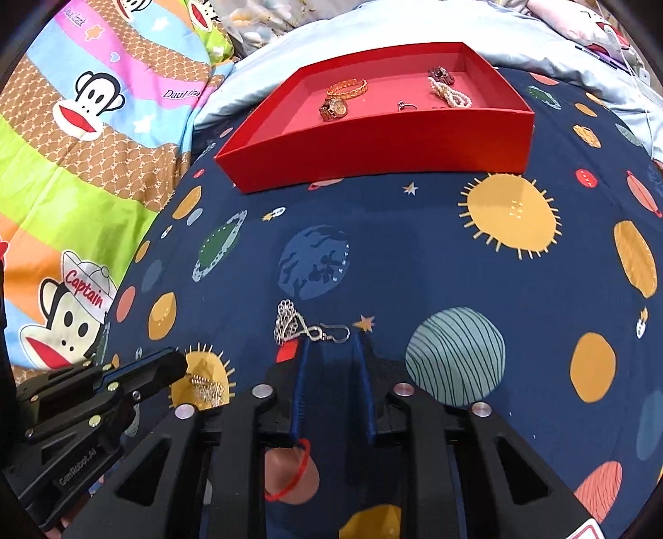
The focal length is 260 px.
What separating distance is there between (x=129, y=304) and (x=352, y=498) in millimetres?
303

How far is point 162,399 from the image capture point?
6.08 inches

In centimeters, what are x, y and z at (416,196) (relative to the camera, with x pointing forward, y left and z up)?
(15.6, -5.5, 5.4)

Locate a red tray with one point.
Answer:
(373,153)

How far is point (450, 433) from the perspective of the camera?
6.3cm

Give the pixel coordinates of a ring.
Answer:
[403,105]

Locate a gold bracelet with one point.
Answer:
(347,88)

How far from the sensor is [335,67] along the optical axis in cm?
27.5

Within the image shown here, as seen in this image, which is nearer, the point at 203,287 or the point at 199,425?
the point at 199,425

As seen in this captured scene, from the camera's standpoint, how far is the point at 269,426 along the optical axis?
66 mm

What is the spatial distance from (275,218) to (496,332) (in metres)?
0.170

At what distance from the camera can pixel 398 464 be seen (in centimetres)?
9.3

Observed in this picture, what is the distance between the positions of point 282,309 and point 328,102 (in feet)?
0.800

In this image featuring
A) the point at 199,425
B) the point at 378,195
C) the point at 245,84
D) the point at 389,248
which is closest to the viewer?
the point at 199,425

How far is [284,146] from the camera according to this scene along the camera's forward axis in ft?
0.545

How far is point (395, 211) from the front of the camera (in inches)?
6.17

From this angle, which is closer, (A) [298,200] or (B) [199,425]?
(B) [199,425]

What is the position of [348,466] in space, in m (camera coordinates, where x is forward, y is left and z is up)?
(0.099, -0.008, -0.090)

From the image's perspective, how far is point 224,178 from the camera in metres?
0.271

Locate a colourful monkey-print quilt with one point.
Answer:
(83, 165)

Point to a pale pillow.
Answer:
(373, 29)

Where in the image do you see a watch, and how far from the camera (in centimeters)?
[332, 108], 23.3 centimeters
